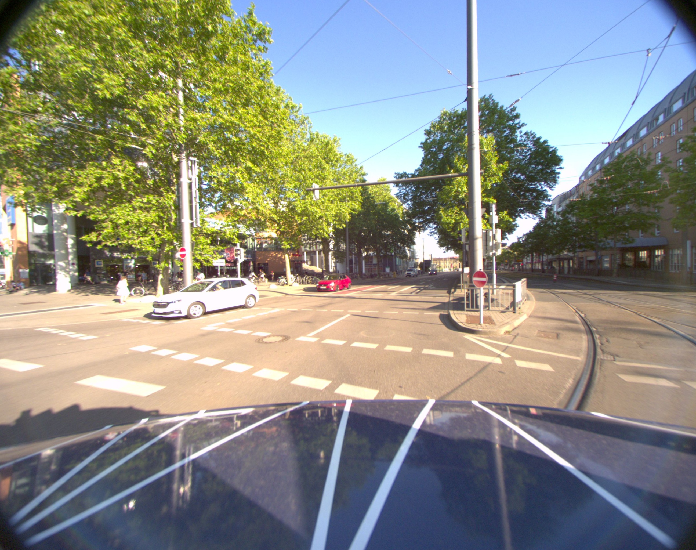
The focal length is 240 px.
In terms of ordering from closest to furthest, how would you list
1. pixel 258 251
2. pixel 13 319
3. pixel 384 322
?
pixel 384 322 → pixel 13 319 → pixel 258 251

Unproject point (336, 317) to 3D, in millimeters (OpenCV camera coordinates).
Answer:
(-479, 1434, 8843)

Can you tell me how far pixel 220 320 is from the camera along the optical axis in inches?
361

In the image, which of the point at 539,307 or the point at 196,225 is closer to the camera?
the point at 539,307

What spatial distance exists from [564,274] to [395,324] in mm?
46849

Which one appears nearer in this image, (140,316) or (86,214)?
(140,316)

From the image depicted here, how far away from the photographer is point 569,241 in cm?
3401

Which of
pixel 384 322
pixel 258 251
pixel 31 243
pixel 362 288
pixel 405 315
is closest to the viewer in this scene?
pixel 384 322

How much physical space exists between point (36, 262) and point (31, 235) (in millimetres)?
3284

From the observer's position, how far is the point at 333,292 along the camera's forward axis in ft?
65.7

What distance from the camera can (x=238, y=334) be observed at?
679 centimetres

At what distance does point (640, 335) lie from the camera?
6245 mm

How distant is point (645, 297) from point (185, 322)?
77.2ft

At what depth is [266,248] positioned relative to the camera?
57.7 m

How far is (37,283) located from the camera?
2797 cm

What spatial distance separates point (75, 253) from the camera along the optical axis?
89.9ft

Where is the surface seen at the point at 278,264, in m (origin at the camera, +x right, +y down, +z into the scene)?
(-16.71, -3.11, 57.69)

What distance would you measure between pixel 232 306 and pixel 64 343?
465 cm

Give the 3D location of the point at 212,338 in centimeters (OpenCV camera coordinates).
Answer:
(-365, 161, 651)

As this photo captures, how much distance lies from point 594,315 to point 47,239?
4892 centimetres

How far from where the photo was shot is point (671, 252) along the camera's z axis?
117 feet

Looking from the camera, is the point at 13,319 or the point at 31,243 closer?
the point at 13,319

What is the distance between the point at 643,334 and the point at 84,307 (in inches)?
906
